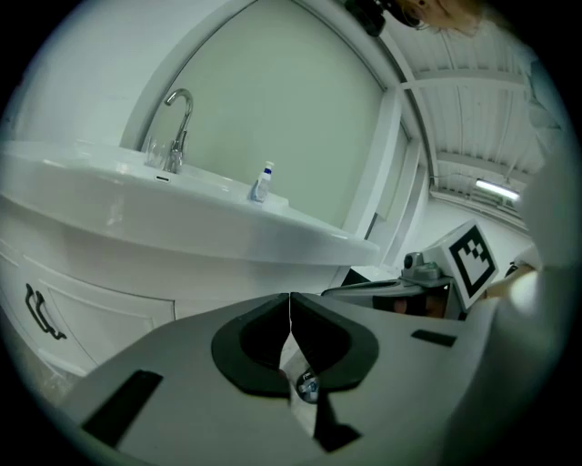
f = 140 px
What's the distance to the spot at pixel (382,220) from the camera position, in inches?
around 64.9in
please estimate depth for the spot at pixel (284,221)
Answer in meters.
around 0.126m
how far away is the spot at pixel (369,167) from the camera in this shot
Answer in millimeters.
around 1041mm
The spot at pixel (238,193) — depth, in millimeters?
around 503mm
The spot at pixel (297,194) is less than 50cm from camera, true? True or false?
false
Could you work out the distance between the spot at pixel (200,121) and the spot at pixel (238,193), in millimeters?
around 408mm
